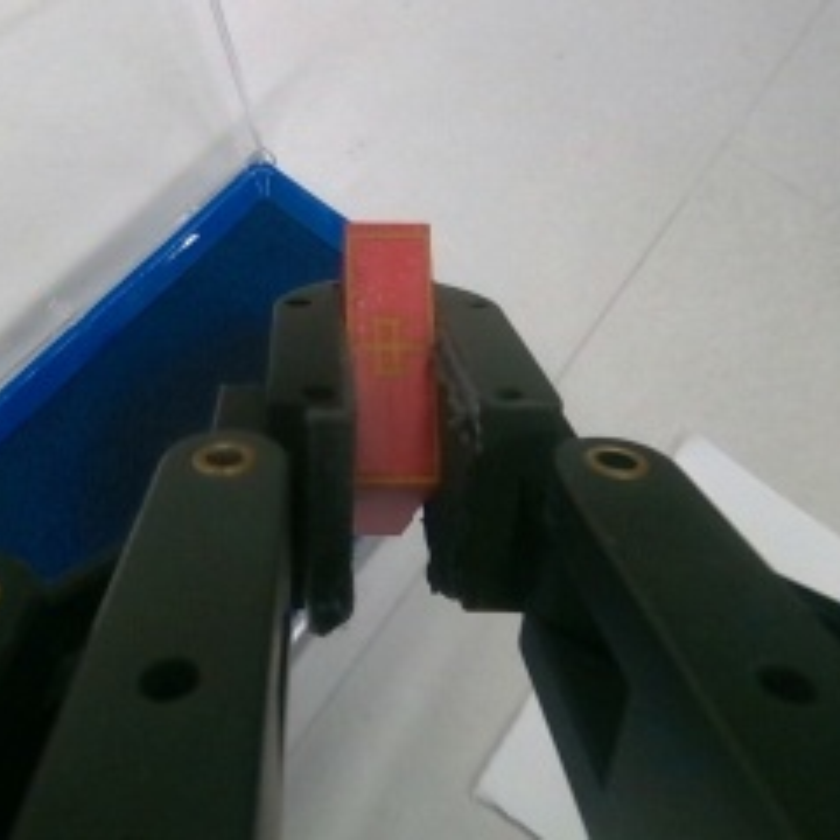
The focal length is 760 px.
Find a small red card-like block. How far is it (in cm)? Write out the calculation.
Location: (390, 271)
Endpoints: (385, 224), (397, 532)
Span in pixels = sqrt((397 - 385)^2 + (532 - 224)^2) = 308 px
Real span ≈ 4.4 cm
Distance = focal length * real span / span in pixels = 760 * 4.4 / 308 = 10.9 cm
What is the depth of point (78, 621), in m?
0.071
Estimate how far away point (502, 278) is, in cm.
21.3
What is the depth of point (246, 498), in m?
0.073
